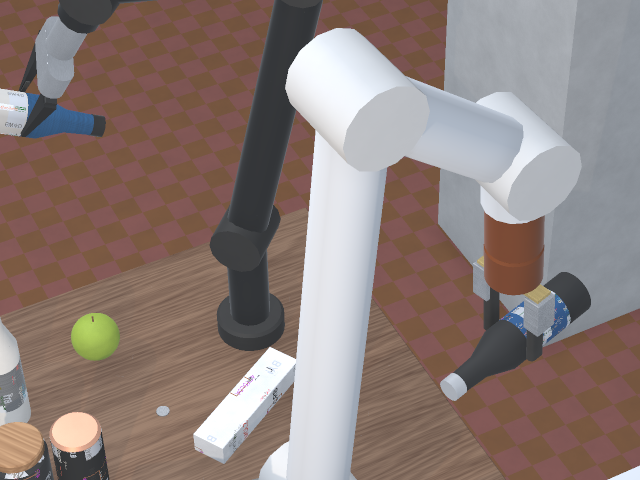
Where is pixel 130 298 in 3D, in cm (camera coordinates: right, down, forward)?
(-27.8, 8.6, 252.7)

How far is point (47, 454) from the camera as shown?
7.264 feet

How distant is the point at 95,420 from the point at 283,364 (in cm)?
30.4

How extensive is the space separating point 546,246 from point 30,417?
1.272 metres

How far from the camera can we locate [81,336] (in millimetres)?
2401

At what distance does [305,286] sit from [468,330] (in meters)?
1.668

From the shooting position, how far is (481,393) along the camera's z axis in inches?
134.20

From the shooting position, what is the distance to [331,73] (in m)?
1.711

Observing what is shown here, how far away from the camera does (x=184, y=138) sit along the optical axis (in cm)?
397.7

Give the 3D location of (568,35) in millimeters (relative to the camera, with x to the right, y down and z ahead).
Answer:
(426, -351, 2950)

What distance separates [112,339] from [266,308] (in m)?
0.220

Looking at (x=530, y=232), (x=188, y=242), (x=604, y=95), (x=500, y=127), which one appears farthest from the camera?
(x=188, y=242)

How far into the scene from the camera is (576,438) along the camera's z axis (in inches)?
130.84

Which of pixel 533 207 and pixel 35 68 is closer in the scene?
pixel 533 207

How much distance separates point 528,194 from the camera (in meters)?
1.917

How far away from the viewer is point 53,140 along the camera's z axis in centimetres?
397.8

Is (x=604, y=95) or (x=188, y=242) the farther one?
(x=188, y=242)
